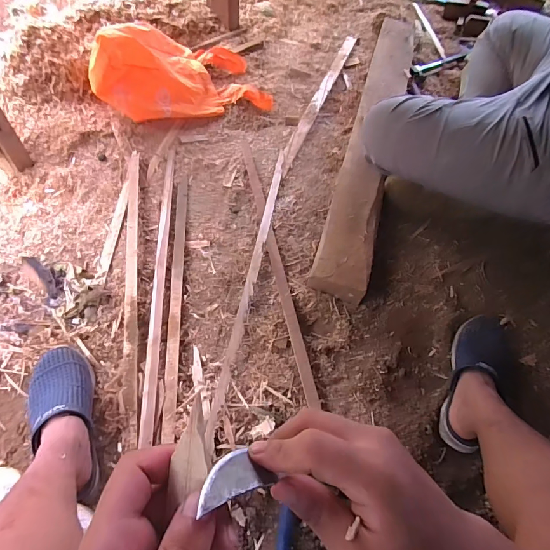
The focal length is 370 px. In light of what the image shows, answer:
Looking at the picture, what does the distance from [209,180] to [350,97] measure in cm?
57.9

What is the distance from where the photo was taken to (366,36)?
1.369 m

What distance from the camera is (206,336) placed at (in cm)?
76.5

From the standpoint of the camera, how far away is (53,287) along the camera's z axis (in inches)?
31.01

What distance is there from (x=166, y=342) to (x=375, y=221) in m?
0.530

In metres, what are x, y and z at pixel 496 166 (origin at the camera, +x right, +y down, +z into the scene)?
(0.427, -0.210, 0.721)

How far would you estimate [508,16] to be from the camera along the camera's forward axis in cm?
96.5

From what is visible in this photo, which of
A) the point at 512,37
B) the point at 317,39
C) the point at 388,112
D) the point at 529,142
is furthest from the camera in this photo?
the point at 317,39

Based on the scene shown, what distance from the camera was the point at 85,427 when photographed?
23.55 inches

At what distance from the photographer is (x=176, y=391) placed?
688 millimetres

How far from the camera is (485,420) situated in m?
0.548

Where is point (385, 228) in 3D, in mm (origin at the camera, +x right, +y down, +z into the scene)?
(268, -113, 908)

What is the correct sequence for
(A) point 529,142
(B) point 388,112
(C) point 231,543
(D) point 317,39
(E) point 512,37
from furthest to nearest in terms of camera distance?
(D) point 317,39 > (E) point 512,37 > (B) point 388,112 > (A) point 529,142 > (C) point 231,543

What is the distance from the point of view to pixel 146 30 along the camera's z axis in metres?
1.062

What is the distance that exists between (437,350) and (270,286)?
0.375m

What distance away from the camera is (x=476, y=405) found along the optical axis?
1.955 feet

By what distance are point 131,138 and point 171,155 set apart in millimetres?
120

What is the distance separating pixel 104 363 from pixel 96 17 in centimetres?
102.5

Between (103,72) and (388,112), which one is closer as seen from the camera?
(388,112)

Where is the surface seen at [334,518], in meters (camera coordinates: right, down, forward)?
(0.033, 0.135, 0.207)

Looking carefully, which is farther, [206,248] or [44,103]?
[44,103]

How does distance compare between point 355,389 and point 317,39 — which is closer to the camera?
point 355,389

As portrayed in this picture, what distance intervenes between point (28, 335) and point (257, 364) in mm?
457
